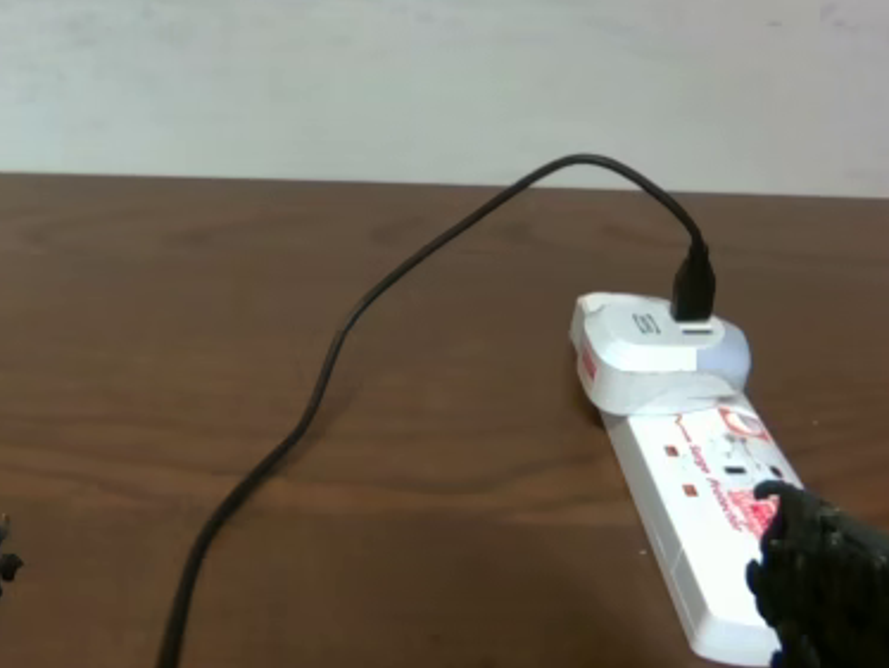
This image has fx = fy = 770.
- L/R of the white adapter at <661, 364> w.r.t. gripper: Right
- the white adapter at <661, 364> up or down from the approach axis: Down
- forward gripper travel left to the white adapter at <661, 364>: 219 millimetres
